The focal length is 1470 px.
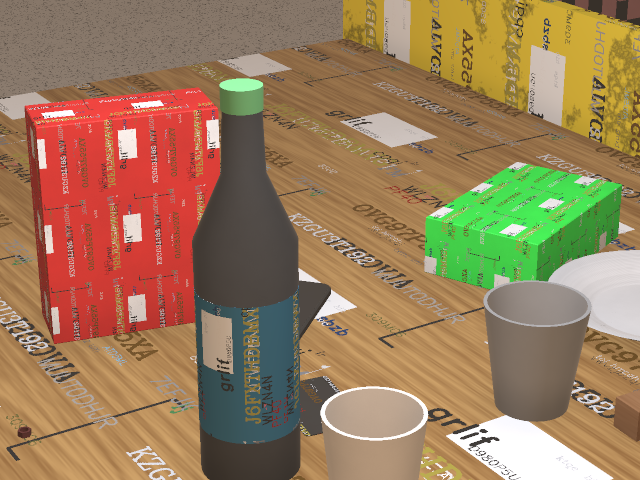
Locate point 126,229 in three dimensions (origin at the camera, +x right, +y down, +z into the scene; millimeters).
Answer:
(-170, -9, 1287)

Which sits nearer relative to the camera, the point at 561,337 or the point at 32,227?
the point at 561,337

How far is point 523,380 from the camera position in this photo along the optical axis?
1159mm

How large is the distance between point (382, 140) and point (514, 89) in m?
0.222

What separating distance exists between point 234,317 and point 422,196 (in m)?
0.634

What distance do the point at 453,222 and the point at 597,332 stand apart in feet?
0.589

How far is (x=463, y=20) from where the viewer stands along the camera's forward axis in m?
1.979

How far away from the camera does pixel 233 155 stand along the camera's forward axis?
39.71 inches

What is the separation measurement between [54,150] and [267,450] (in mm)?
336

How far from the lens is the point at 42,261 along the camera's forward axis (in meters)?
1.305

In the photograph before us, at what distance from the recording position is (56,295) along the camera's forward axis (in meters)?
1.288

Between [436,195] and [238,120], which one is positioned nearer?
[238,120]

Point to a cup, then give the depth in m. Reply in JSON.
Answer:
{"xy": [534, 351], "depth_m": 1.142}

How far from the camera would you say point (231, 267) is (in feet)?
3.335

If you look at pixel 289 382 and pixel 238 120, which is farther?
pixel 289 382

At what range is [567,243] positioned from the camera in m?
1.416

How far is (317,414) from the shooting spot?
1188 mm

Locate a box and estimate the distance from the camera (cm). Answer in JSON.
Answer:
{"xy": [120, 208], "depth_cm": 127.7}

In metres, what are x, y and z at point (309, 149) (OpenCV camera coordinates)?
(-0.013, -0.110, 1.776)
